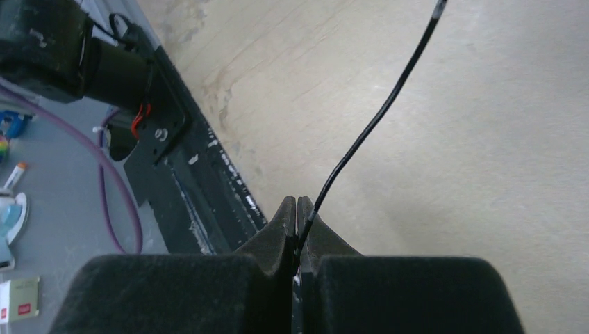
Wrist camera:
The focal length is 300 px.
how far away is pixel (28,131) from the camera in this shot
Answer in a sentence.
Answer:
In camera coordinates, pixel (28,131) has a depth of 0.552 metres.
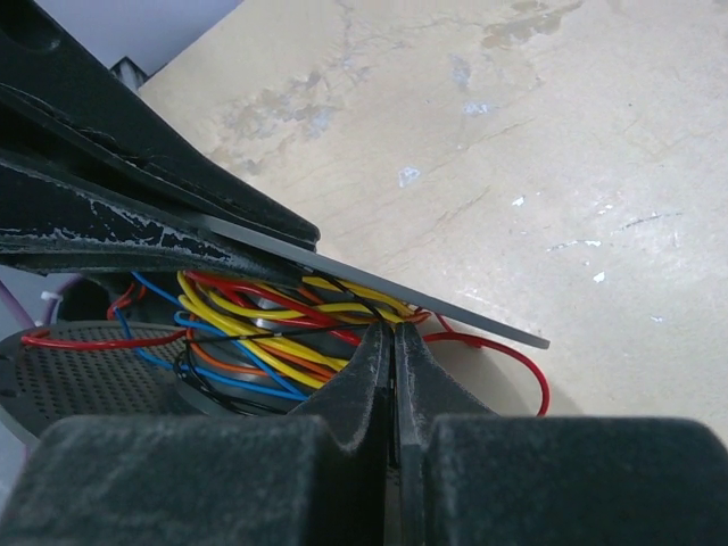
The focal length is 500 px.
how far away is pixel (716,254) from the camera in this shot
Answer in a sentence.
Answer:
In camera coordinates, pixel (716,254) has a depth of 0.248 metres.
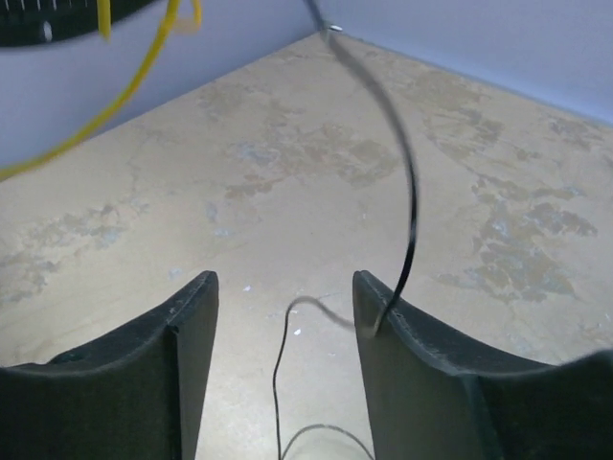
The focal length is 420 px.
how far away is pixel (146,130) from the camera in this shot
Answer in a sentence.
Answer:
In camera coordinates, pixel (146,130) has a depth of 0.634 metres.
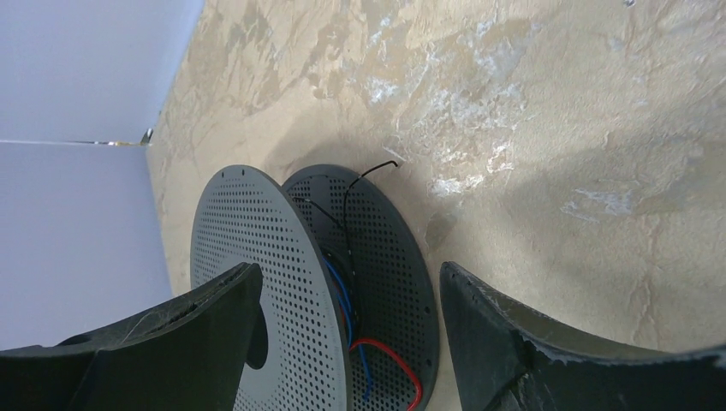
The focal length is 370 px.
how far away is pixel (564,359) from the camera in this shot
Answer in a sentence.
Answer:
In camera coordinates, pixel (564,359) has a depth of 0.057 metres.
